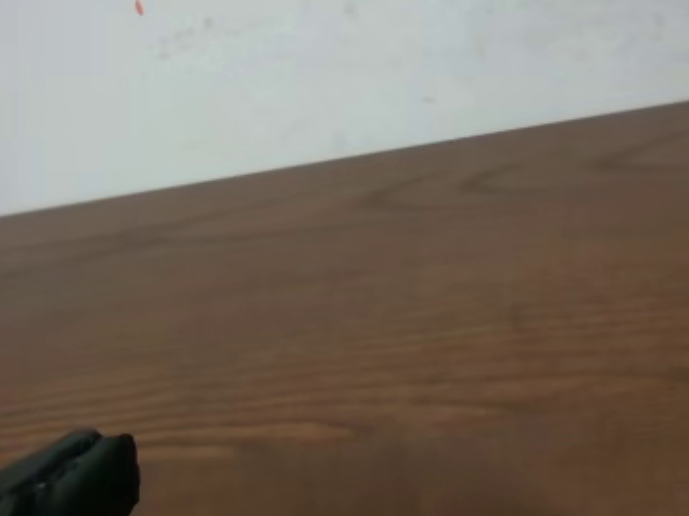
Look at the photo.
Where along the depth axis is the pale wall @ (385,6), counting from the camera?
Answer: About 21.7 inches.
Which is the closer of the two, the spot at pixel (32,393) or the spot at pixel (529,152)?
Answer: The spot at pixel (32,393).
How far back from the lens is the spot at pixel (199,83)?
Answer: About 23.7 inches.
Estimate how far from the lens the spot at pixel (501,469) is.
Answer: About 11.3 inches.
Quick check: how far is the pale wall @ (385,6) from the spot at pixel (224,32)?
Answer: About 5.7 inches.
